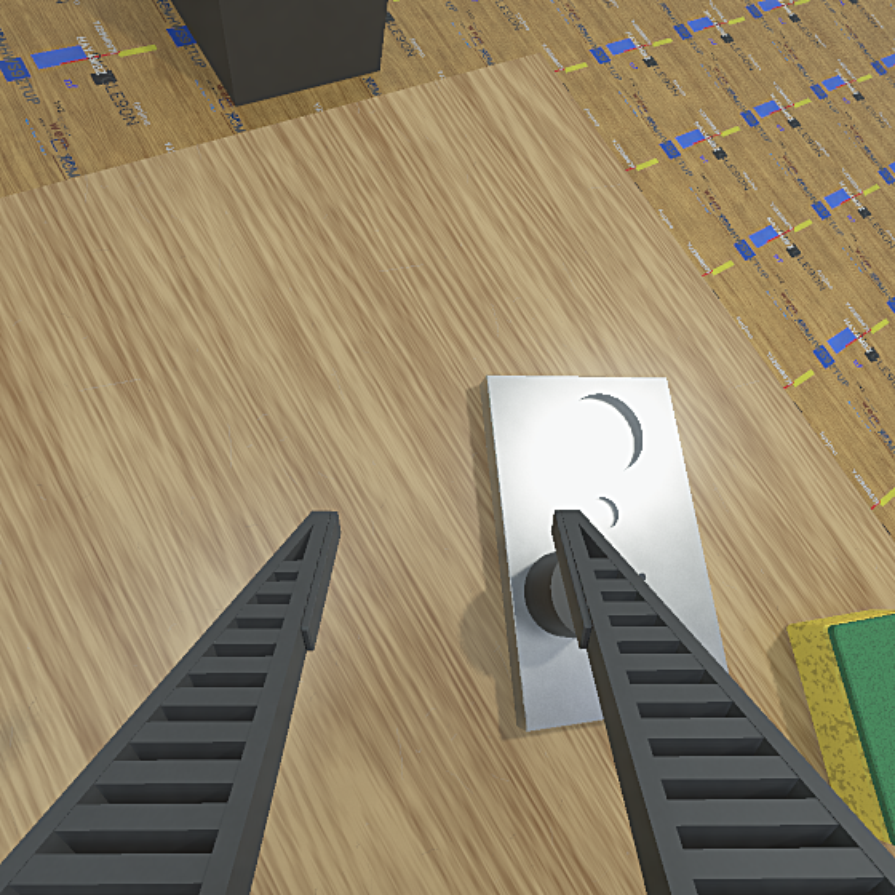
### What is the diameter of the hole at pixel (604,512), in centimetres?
1.8

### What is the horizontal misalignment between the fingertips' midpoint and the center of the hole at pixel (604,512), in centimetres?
12.9

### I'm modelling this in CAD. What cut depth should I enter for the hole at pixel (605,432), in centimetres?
0.7

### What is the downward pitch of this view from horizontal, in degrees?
69

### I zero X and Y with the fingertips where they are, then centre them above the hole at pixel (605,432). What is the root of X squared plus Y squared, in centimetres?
15.3

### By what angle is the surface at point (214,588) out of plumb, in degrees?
90

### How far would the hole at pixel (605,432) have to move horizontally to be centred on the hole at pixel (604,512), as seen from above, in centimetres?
4.9

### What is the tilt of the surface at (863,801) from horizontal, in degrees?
90

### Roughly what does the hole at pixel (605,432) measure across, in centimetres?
5.0

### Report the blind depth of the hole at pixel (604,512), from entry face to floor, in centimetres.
0.4

